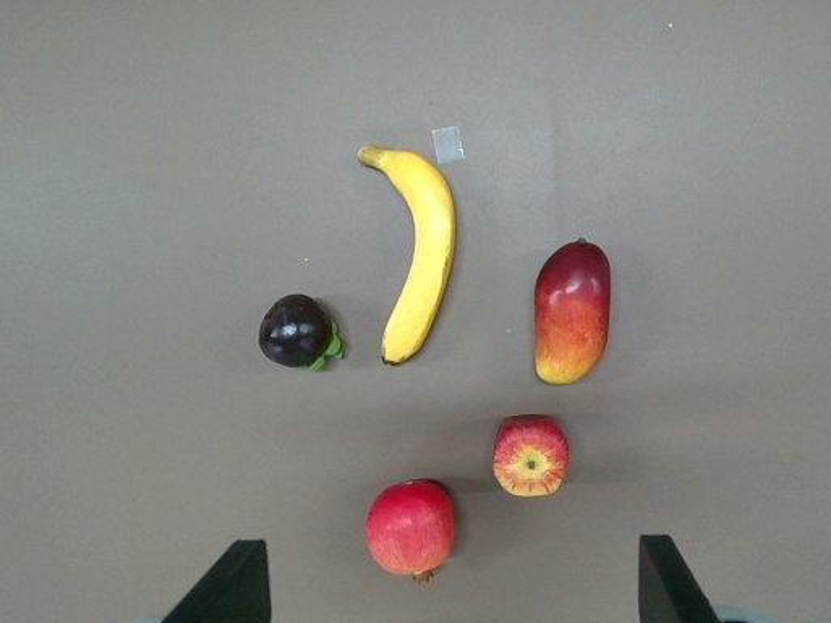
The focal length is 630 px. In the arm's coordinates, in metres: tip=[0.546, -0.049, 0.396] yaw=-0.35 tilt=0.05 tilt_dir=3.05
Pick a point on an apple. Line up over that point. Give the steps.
Apple: at (530, 449)
Spot straight below the gripper: (510, 337)
Offset right in the image ≈ 0.018 m
Offset up in the image ≈ -0.083 m
Image right, in the arm's axes = (cos(yaw), sin(yaw)) = (cos(-0.35), sin(-0.35)) = (0.939, -0.343)
Image up, in the arm's axes = (-sin(yaw), cos(yaw)) = (0.343, 0.939)
Move = offset right × image right + offset up × image up = 0.018 × (0.939, -0.343) + (-0.083) × (0.343, 0.939) = (-0.012, -0.084) m
New position = tip + move = (0.546, -0.049) + (-0.012, -0.084) = (0.534, -0.133) m
Distance to move = √((-0.012)² + (-0.084)²) = 0.085 m
Lined up already (within 0.02 m)? 0.085 ≥ 0.02, so no
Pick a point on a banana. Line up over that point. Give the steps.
Banana: at (412, 173)
Spot straight below the gripper: (510, 337)
Offset right in the image ≈ -0.078 m
Offset up in the image ≈ 0.144 m
Image right, in the arm's axes = (cos(yaw), sin(yaw)) = (cos(-0.35), sin(-0.35)) = (0.939, -0.343)
Image up, in the arm's axes = (-sin(yaw), cos(yaw)) = (0.343, 0.939)
Move = offset right × image right + offset up × image up = -0.078 × (0.939, -0.343) + 0.144 × (0.343, 0.939) = (-0.024, 0.162) m
New position = tip + move = (0.546, -0.049) + (-0.024, 0.162) = (0.522, 0.113) m
Distance to move = √((-0.024)² + 0.162²) = 0.164 m
Lined up already (within 0.02 m)? 0.164 ≥ 0.02, so no
